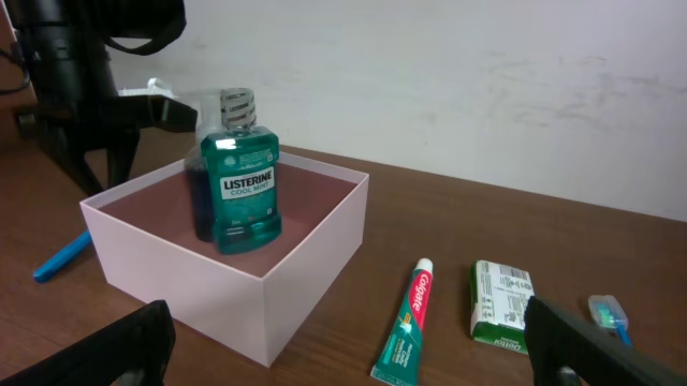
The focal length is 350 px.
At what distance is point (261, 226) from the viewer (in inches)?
14.94

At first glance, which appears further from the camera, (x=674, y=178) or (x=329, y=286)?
(x=674, y=178)

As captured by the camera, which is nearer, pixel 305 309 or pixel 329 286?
pixel 305 309

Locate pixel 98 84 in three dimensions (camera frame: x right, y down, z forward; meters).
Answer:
(-0.199, -0.089, 0.283)

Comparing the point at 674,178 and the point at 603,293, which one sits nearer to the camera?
the point at 603,293

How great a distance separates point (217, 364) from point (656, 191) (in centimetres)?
63.3

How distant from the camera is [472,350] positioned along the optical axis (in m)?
0.296

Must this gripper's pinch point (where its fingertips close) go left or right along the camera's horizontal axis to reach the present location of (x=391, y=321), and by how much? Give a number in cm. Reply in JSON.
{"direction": "right", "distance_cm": 4.7}

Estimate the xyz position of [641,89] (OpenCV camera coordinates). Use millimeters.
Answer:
(410, -139, 469)

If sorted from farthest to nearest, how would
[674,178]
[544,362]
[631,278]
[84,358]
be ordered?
1. [674,178]
2. [631,278]
3. [544,362]
4. [84,358]

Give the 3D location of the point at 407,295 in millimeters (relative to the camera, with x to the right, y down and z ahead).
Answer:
(63, 97, 326)

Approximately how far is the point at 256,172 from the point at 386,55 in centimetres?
33.3

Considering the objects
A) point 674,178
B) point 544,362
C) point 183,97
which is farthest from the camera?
point 674,178

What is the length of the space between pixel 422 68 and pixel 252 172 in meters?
0.348

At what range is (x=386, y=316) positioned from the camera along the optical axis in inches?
12.73

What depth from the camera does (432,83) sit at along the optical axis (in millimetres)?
557

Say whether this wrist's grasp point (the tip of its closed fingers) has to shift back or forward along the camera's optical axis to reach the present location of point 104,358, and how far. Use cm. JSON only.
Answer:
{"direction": "back", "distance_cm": 2.6}

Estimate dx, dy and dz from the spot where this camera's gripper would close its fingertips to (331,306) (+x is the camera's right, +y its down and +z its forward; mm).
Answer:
(-9, 74, 237)

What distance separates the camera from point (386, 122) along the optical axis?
2.002ft

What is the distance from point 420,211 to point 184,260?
334 mm

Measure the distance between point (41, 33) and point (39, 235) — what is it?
0.252 meters

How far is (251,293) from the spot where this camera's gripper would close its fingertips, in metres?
0.154

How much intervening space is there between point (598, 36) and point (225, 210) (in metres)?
0.525

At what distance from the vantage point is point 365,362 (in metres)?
0.279

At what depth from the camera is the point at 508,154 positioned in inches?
22.25

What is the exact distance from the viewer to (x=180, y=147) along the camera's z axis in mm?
656

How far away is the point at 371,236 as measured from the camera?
1.436ft
